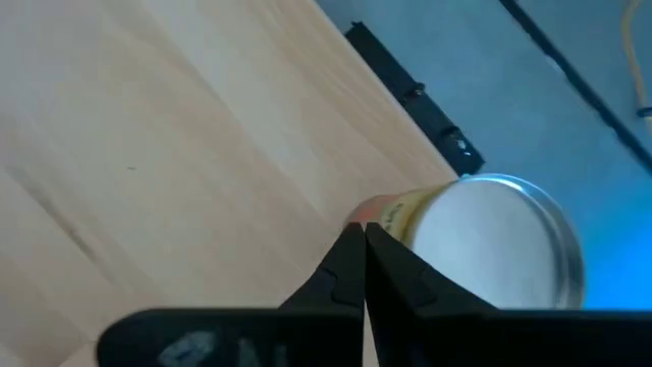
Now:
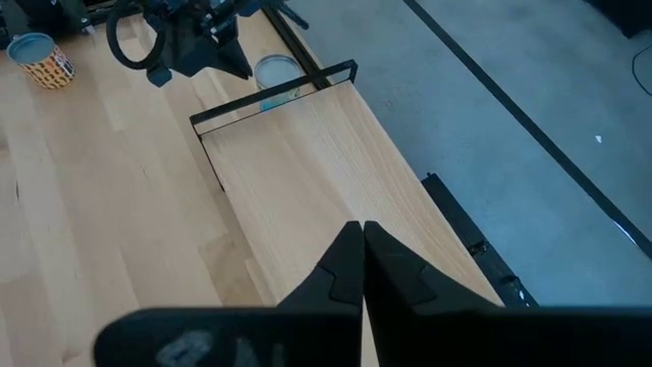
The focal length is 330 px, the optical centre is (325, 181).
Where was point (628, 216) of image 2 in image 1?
[559, 47]
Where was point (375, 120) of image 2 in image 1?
out of view
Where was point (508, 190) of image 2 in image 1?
[445, 36]
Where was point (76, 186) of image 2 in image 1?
out of view
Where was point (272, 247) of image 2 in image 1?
[48, 145]
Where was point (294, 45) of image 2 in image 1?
out of view
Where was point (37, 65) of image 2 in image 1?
out of view
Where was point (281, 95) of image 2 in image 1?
out of view
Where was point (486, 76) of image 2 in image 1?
out of view
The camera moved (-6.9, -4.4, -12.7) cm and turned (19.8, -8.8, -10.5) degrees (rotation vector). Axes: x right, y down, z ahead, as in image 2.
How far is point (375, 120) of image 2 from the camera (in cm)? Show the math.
Same point in image 1: out of view, so can't triangulate
Estimated depth ~ 39.4 cm
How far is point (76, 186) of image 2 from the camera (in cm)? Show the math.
Same point in image 1: out of view, so can't triangulate
Estimated depth ~ 48.2 cm
